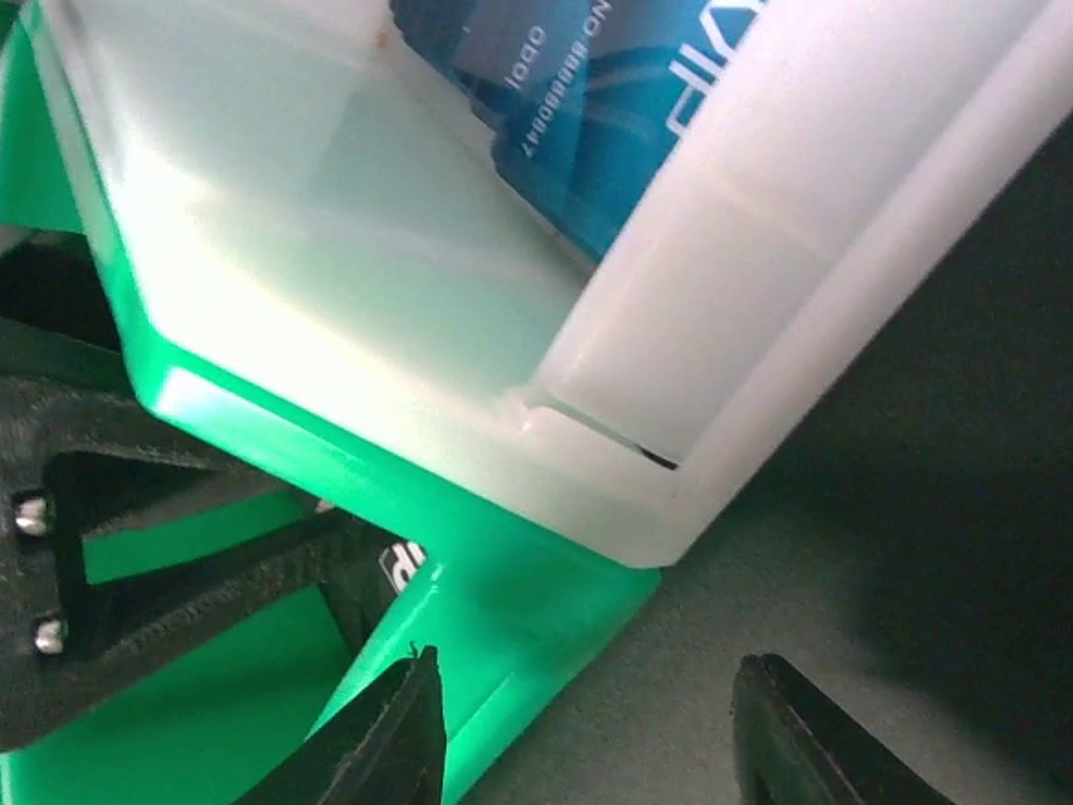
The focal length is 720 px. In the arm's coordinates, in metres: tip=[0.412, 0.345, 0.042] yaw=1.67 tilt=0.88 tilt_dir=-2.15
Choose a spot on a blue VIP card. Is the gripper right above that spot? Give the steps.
Blue VIP card: at (588, 87)
Where the gripper would land: (722, 651)
Error right in the picture ≈ -0.010 m
Error up in the picture ≈ 0.091 m
Picture right, in the arm's axes = (cos(yaw), sin(yaw)) = (cos(1.67), sin(1.67)) = (-0.099, 0.995)
Picture up, in the arm's axes = (-sin(yaw), cos(yaw)) = (-0.995, -0.099)
Move = error right * picture right + error up * picture up = -0.010 * (-0.099, 0.995) + 0.091 * (-0.995, -0.099) = (-0.090, -0.019) m
New position = tip + move = (0.412, 0.345) + (-0.090, -0.019) = (0.322, 0.326) m
Distance to move = sqrt((-0.090)^2 + (-0.019)^2) = 0.092 m
Lined up (within 0.02 m)? 0.092 >= 0.02, so no
